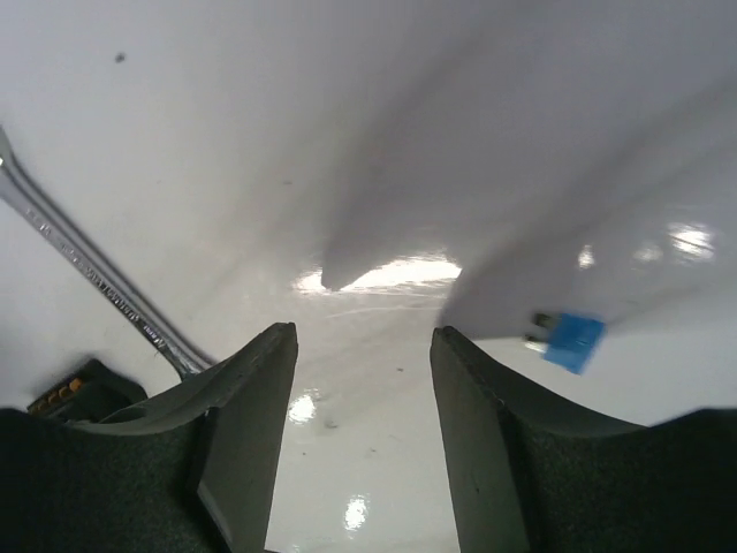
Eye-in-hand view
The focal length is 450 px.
The sideways correction needed to align the end effector with the blue fuse is 67 mm right.
From the hand's current position, the slim silver open-ended wrench is to the left.
Measured along the approach axis, the fingertips are short of the slim silver open-ended wrench by 62 mm.
